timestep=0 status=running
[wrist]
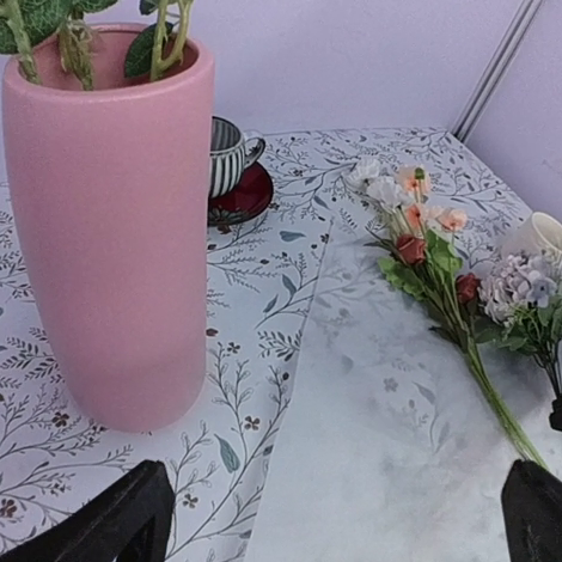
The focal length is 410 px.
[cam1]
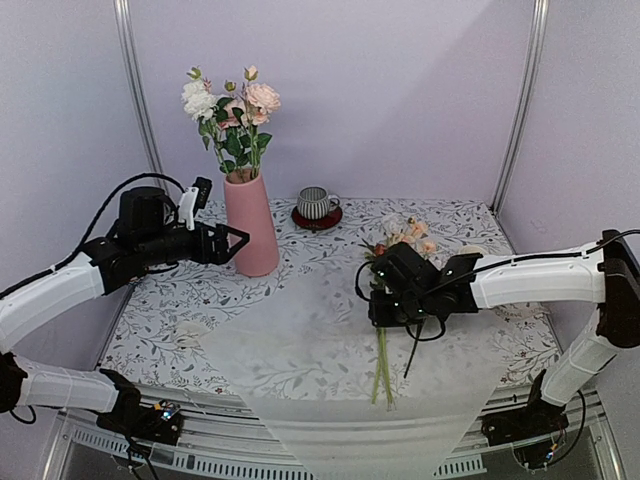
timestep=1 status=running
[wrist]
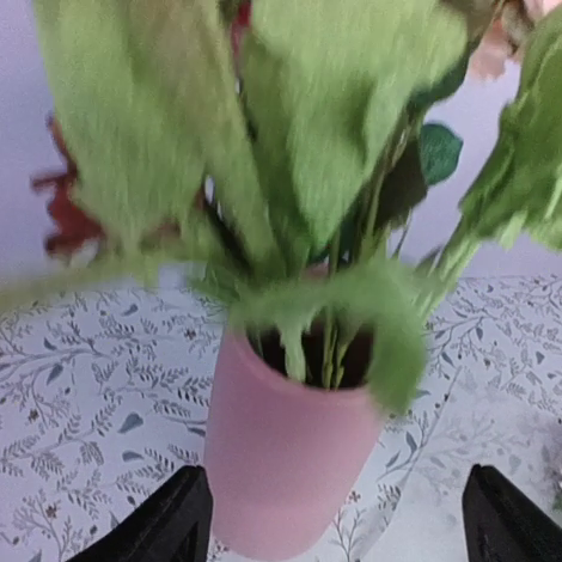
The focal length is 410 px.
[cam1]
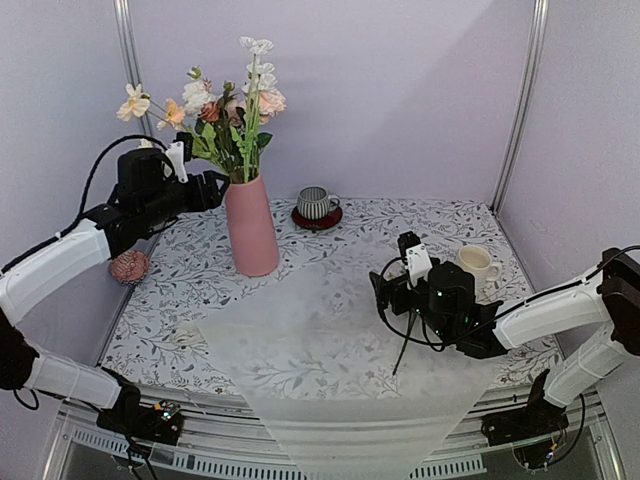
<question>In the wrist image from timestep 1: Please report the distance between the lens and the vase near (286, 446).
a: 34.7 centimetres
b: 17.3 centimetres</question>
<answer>b</answer>
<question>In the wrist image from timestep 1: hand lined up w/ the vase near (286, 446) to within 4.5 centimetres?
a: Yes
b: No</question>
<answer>b</answer>
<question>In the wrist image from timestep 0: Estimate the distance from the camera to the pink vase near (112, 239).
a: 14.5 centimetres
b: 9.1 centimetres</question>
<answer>a</answer>
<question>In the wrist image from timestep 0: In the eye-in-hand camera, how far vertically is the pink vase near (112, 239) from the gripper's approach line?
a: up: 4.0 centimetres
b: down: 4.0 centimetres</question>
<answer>a</answer>
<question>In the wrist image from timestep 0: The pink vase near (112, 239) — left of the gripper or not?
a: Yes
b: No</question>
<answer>a</answer>
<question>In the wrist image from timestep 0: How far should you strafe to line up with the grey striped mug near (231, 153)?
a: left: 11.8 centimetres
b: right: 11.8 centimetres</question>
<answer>a</answer>
